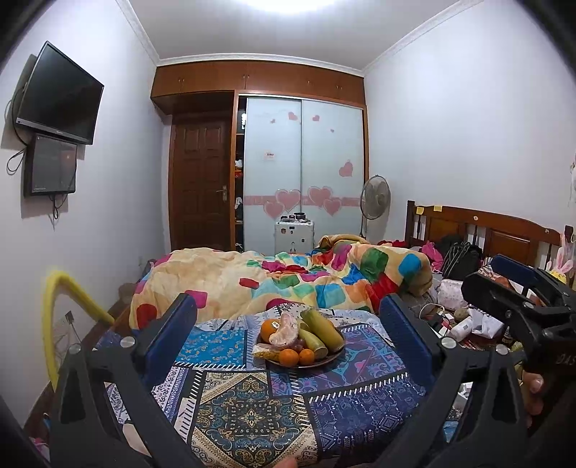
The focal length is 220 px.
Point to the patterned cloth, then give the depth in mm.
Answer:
(252,407), 270 mm

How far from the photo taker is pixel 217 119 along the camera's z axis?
8.353 ft

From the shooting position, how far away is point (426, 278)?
816 millimetres

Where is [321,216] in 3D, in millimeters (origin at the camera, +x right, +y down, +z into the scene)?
(356, -170, 2401)

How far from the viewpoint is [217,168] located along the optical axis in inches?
104.71

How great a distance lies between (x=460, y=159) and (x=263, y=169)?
6.003 feet

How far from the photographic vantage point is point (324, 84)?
7.018 feet

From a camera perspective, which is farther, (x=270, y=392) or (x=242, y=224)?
(x=242, y=224)

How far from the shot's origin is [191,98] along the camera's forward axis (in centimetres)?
201.5

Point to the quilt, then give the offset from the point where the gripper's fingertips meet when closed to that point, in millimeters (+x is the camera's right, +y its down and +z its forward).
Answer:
(288, 281), offset (0, 177, 810)

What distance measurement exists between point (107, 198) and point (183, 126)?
64.92 inches

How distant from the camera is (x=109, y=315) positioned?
3.745 ft

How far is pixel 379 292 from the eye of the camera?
80.1 cm

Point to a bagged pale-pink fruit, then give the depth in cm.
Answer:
(284,329), 41.9 cm

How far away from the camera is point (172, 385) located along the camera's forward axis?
29.3 centimetres

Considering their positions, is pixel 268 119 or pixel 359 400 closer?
pixel 359 400

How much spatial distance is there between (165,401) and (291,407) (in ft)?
0.703

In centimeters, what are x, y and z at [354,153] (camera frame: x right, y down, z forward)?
(75.2, -90.0, 236.3)

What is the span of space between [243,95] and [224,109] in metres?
0.552

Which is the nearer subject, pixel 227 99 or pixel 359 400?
pixel 359 400
